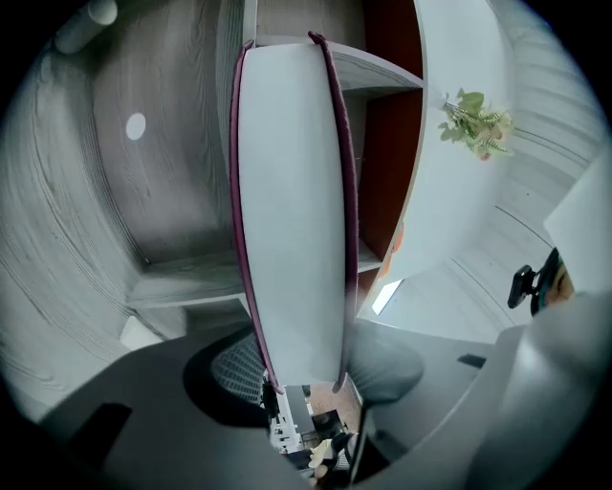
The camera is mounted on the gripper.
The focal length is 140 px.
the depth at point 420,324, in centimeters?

Approximately 174.0 cm.

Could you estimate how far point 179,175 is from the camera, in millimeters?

Maybe 198 mm.

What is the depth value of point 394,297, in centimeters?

230.3 cm or so.

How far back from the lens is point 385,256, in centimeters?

Close to 26.3 cm.

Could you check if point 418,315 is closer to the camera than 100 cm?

no

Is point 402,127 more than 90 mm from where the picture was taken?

yes

